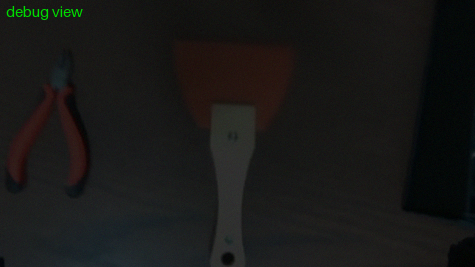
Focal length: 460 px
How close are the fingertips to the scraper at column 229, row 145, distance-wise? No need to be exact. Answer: 0.25m
